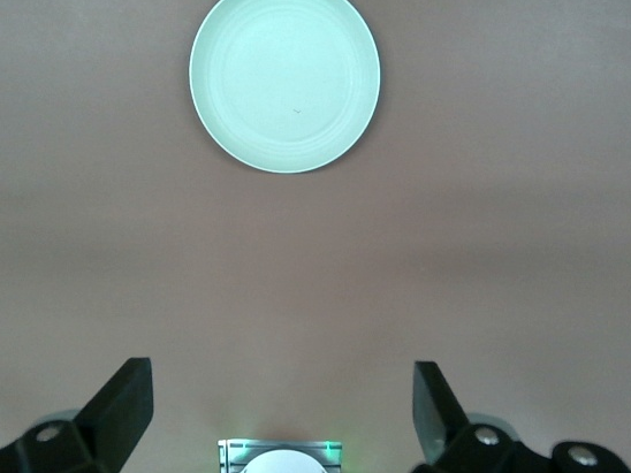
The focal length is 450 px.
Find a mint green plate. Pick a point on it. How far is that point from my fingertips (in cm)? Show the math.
Where the fingertips would meet: pixel (286, 371), depth ≈ 16.4 cm
Mint green plate: pixel (286, 63), depth ≈ 54.4 cm
Forward = object depth - fingertip depth = 54.4 - 16.4 = 38.0 cm
Right of the fingertips ≈ -2.6 cm
Down from the fingertips ≈ -23.7 cm
Total distance = √(forward² + right² + down²) = √(38.0² + (-2.6)² + (-23.7)²) = 44.9 cm
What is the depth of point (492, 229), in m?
0.598
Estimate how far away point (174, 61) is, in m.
0.544
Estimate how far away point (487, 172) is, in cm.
57.8
